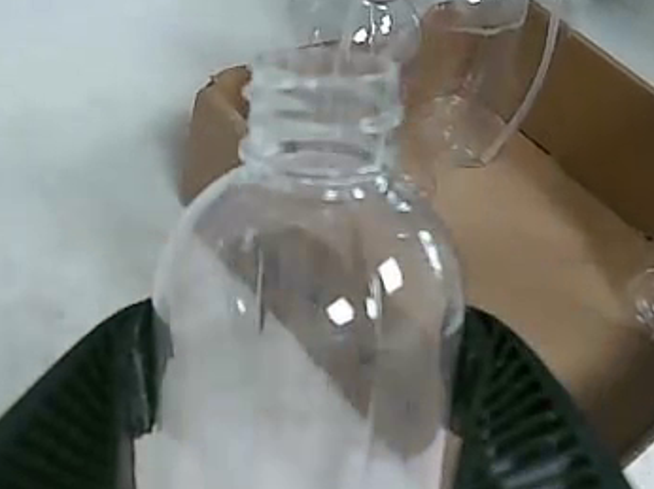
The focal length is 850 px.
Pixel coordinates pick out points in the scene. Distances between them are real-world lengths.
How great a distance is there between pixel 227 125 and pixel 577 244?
15.1cm

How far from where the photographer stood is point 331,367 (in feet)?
0.413

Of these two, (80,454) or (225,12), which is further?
(225,12)

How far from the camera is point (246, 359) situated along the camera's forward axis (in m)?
0.125

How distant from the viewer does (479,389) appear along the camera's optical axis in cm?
11.4

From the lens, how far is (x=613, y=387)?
11.20 inches

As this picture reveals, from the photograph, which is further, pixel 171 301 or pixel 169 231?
pixel 169 231

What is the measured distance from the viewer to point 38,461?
0.095 m

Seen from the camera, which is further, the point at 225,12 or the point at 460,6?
the point at 225,12

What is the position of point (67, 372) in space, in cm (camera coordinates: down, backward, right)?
(1.6, -11.0, -3.3)

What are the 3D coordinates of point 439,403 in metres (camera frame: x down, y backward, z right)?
(0.024, -0.133, 0.017)

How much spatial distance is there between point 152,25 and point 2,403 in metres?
0.182

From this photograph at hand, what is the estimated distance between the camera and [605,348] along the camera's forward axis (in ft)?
0.966

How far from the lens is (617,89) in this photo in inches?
12.14

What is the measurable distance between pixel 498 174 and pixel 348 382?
0.737ft

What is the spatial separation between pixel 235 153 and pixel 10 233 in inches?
3.26

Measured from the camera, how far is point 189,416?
12.9 centimetres

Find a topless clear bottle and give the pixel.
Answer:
(310, 295)
